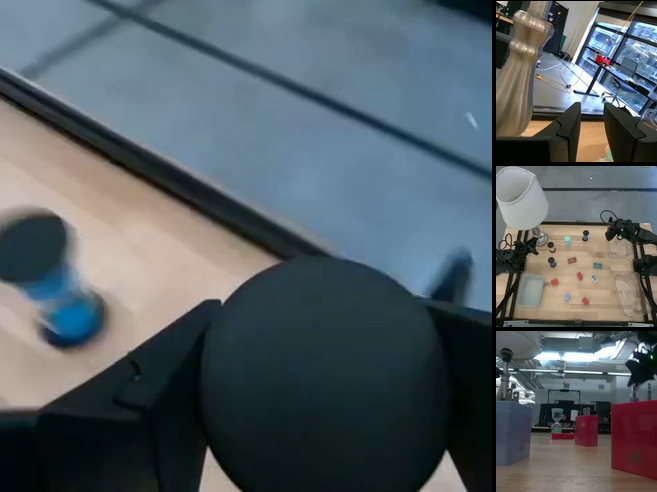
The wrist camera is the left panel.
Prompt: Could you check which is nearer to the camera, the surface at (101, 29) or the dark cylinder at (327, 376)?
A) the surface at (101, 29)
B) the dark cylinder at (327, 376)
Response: B

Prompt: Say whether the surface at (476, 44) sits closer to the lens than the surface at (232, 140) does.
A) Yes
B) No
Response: B

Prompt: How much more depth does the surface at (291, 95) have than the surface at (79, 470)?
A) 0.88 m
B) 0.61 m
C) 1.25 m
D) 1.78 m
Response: D

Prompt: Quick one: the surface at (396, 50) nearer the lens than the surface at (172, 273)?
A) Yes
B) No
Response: B

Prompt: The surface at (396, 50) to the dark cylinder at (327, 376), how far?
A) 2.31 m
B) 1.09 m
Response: A

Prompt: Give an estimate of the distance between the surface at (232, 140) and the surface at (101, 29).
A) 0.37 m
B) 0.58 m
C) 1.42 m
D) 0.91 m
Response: D

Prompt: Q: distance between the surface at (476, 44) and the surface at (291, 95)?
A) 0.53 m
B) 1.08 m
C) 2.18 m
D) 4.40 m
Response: B

